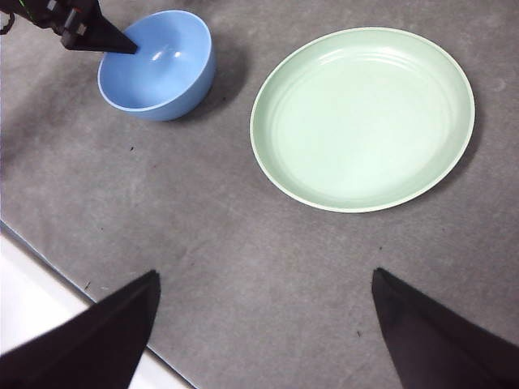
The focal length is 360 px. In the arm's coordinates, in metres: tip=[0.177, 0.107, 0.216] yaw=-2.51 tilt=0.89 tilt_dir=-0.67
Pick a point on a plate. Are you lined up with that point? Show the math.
Plate: pixel (362, 117)
Spot straight below the gripper: (341, 340)
Gap right in the picture: about 0.041 m
Gap up in the picture: about 0.198 m
Picture right, in the arm's axes = (cos(yaw), sin(yaw)) = (cos(-2.51), sin(-2.51)) = (-0.807, -0.590)
Picture up, in the arm's axes = (-sin(yaw), cos(yaw)) = (0.590, -0.807)
Move = gap right * picture right + gap up * picture up = 0.041 * (-0.807, -0.590) + 0.198 * (0.590, -0.807) = (0.084, -0.184) m
Goal = tip + move = (0.177, 0.107) + (0.084, -0.184) = (0.261, -0.077) m
Distance to move = sqrt(0.084^2 + (-0.184)^2) = 0.202 m
Lined up (within 0.02 m)? 0.202 >= 0.02, so no
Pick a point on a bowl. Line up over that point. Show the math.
Bowl: pixel (157, 83)
Spot straight below the gripper: (341, 340)
Gap right in the picture: about -0.192 m
Gap up in the picture: about 0.295 m
Picture right, in the arm's axes = (cos(yaw), sin(yaw)) = (cos(-2.51), sin(-2.51)) = (-0.807, -0.590)
Picture up, in the arm's axes = (-sin(yaw), cos(yaw)) = (0.590, -0.807)
Move = gap right * picture right + gap up * picture up = -0.192 * (-0.807, -0.590) + 0.295 * (0.590, -0.807) = (0.329, -0.125) m
Goal = tip + move = (0.177, 0.107) + (0.329, -0.125) = (0.506, -0.018) m
Distance to move = sqrt(0.329^2 + (-0.125)^2) = 0.352 m
Lined up already (within 0.02 m)? 0.352 >= 0.02, so no
